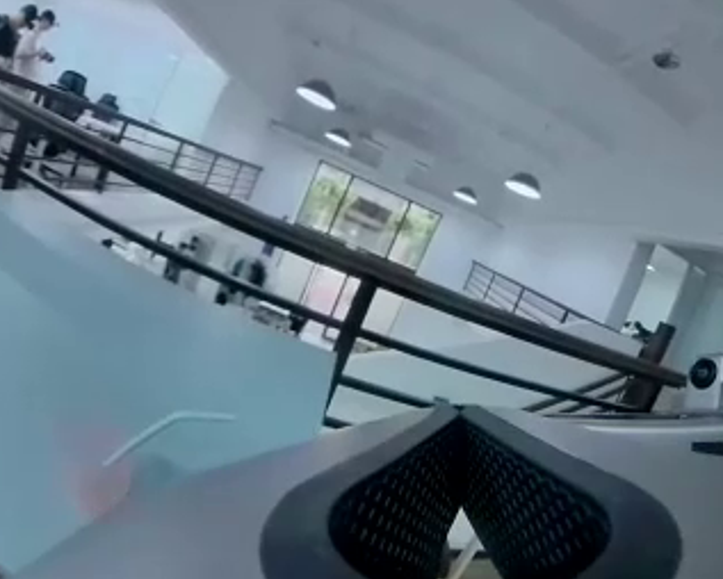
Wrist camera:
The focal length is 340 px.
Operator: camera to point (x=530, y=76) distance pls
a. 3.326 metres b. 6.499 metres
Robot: a.
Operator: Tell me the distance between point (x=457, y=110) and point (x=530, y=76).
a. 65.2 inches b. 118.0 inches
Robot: a.
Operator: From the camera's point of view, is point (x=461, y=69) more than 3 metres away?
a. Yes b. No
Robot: a.
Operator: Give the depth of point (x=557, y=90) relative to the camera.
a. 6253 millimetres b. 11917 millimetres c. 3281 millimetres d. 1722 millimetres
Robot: c.
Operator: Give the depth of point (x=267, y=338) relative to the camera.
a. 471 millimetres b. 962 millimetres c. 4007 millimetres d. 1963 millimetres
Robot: b.
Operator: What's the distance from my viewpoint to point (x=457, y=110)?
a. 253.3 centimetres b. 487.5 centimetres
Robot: b.
